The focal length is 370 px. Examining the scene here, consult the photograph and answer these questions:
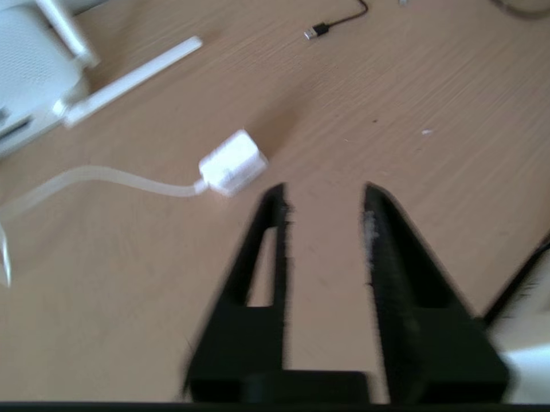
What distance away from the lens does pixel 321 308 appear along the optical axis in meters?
0.374

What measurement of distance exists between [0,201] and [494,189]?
55.3 centimetres

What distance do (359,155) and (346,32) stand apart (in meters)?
0.199

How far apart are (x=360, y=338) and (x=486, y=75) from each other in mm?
405

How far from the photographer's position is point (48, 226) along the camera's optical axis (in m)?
0.390

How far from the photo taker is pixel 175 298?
14.54 inches

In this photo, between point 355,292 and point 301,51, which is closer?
point 355,292

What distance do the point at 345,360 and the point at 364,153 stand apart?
23.6 centimetres

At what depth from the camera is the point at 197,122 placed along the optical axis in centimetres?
44.7

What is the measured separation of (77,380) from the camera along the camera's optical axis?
1.109ft

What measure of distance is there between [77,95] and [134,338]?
277 mm

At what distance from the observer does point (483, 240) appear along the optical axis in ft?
1.347

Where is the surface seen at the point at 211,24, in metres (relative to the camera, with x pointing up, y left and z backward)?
(0.245, 0.085, -0.509)

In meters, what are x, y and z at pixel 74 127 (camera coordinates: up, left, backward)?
(0.089, 0.227, -0.434)

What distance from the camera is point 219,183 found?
37.9 centimetres

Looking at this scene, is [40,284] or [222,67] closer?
[40,284]

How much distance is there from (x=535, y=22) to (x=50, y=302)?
0.750m

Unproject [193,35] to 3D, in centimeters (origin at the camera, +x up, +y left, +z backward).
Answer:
(22.5, 10.7, -50.0)

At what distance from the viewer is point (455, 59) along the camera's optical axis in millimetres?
514

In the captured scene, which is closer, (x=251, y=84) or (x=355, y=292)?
(x=355, y=292)

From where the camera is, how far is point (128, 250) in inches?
15.17
